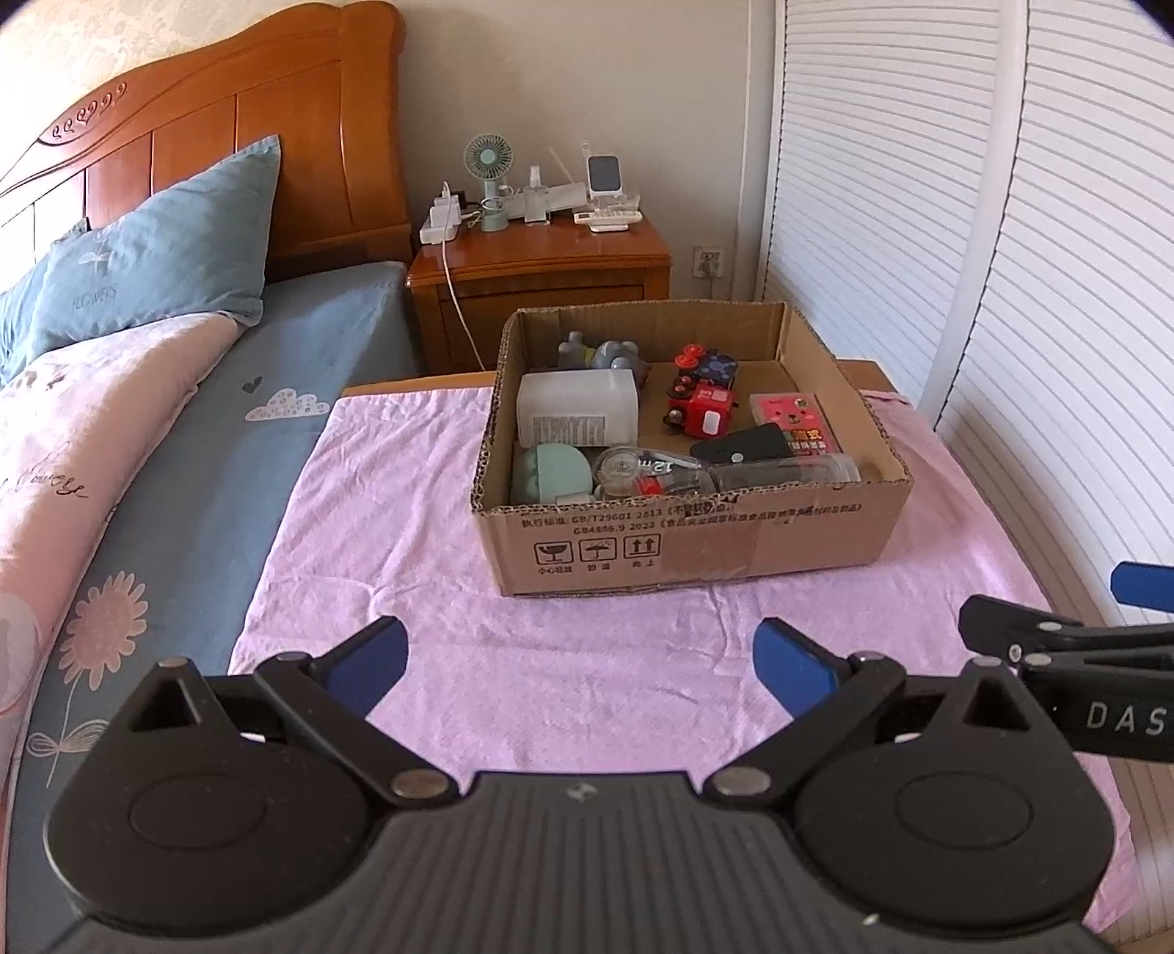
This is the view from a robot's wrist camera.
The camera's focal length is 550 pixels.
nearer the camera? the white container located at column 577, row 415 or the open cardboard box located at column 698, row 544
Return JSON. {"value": "open cardboard box"}
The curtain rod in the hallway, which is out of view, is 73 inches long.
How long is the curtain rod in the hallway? 73 inches
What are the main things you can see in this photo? There is a bed with pillows, a nightstand with a small fan on it, white slatted doors, and an open box of mixed items on a pink cloth.
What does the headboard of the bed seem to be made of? Wood
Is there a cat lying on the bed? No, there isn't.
